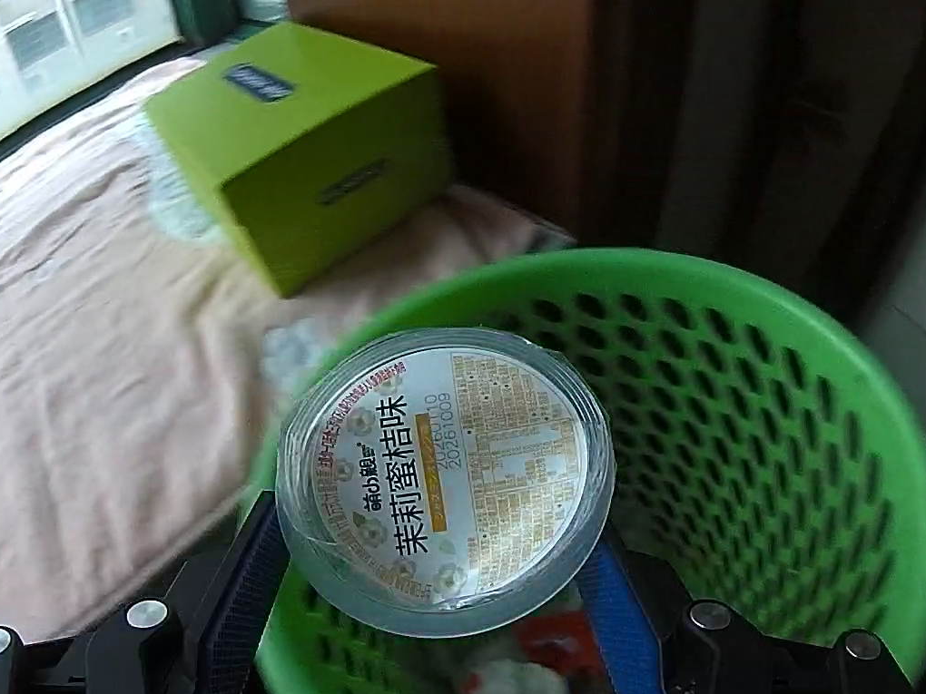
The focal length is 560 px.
The horizontal direction the basket near (833, 373) must move in the image to reach the printed foil lid is left.
Against the basket near (833, 373), in depth from the camera, the printed foil lid is closer.
the on-screen vertical direction for getting the basket near (833, 373) to the printed foil lid is down
